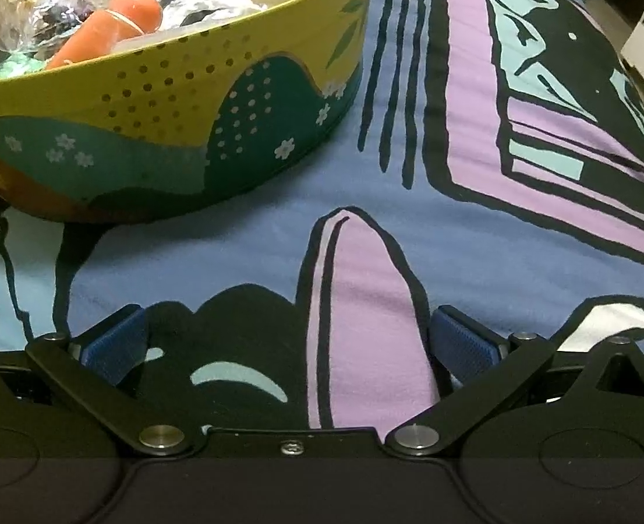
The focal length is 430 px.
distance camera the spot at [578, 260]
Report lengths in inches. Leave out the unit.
7.3

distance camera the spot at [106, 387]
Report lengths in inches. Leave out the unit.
2.7

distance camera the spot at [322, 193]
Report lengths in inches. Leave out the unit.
7.5

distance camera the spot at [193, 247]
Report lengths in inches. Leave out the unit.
6.7

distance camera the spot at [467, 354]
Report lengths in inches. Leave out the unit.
4.4

